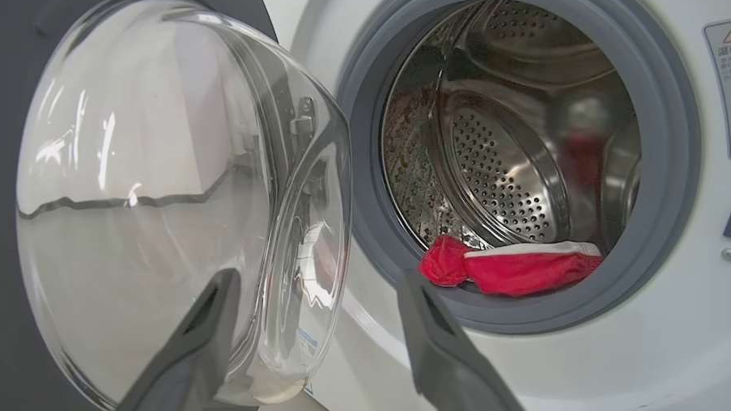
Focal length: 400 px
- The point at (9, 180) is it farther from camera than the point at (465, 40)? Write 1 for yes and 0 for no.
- 0
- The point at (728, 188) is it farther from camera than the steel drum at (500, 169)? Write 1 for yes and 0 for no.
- 0
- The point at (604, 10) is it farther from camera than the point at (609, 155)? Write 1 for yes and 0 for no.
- 0
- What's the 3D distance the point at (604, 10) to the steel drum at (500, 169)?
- 18.5 in
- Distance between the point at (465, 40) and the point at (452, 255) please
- 14.9 in
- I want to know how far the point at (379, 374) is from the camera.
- 20.8 in
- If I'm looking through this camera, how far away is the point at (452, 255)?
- 19.1 in
